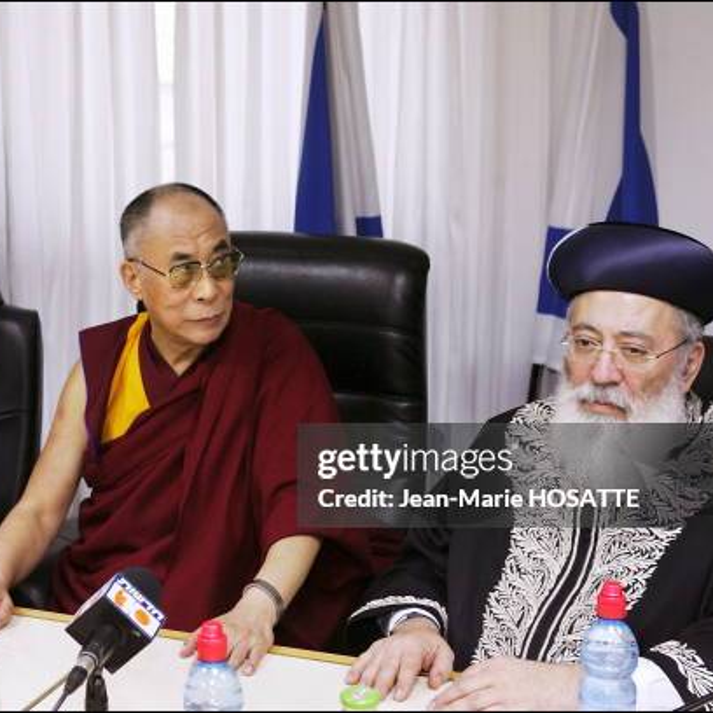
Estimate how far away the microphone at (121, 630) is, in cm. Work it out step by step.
Edge pixels: (154, 576), (65, 692)
Real size across the line of sight: about 17.5 cm
Size in pixels = sqrt((154 - 65)^2 + (692 - 576)^2) = 146 px
Focal length: about 1290 px
Distance from the camera = focal length * real size / size in pixels = 1290 * 17.5 / 146 = 154.6 cm
